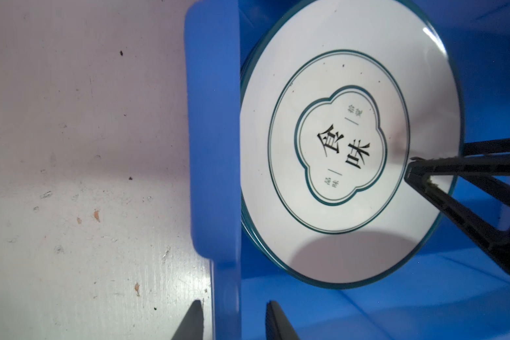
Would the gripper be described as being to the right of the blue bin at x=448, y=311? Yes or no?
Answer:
No
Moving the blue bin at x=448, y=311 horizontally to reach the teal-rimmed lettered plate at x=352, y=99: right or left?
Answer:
left
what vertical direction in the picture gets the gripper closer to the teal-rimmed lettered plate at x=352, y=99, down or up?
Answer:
up
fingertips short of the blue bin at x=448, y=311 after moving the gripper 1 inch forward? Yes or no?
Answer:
Yes
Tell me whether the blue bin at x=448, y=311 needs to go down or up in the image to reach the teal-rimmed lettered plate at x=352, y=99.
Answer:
up
